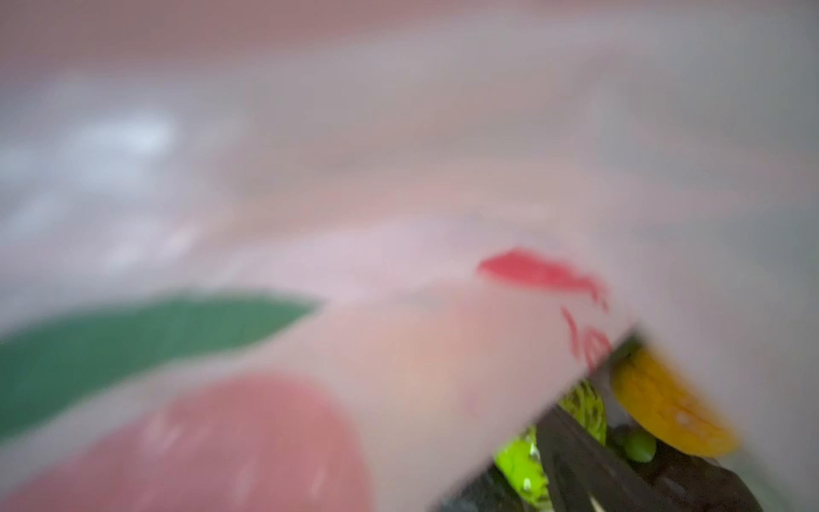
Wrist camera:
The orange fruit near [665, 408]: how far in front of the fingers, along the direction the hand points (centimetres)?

around 5.8 centimetres

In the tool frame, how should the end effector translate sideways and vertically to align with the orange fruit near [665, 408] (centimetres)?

17.0 centimetres right, 7.8 centimetres down

